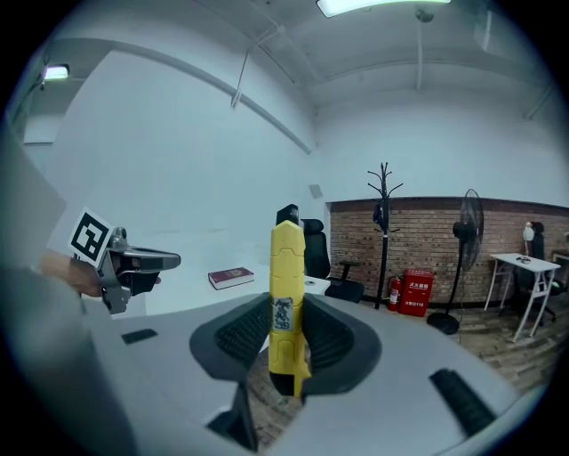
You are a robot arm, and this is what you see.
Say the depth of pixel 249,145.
about 39.8 inches

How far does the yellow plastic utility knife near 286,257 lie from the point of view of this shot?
about 4.1 inches

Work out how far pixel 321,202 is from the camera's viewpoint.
about 76.3 inches

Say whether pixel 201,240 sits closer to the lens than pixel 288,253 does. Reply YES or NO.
NO

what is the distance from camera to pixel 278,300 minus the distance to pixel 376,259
about -61.3 inches

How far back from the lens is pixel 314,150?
about 73.5 inches

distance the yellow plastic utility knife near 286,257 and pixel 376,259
about 80.5 inches

